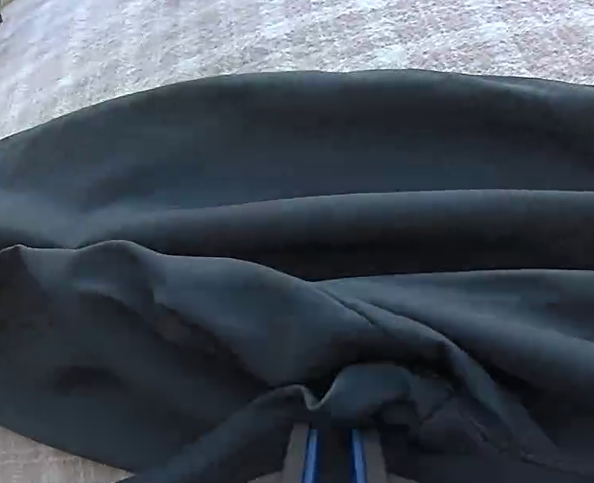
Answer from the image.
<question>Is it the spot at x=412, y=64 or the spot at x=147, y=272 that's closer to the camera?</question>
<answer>That's the spot at x=147, y=272.</answer>
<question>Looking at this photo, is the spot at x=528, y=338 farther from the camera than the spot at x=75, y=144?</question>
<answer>no</answer>
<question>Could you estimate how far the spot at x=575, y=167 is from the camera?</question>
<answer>5.8 in.</answer>
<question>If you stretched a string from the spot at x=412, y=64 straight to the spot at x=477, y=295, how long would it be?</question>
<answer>About 4.3 in, straight-line.</answer>
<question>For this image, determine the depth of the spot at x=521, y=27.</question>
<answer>7.3 in from the camera.</answer>
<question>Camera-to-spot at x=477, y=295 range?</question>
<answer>The spot at x=477, y=295 sits about 5.2 in away.</answer>
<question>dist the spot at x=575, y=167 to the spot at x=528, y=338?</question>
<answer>That's roughly 2.8 in.</answer>
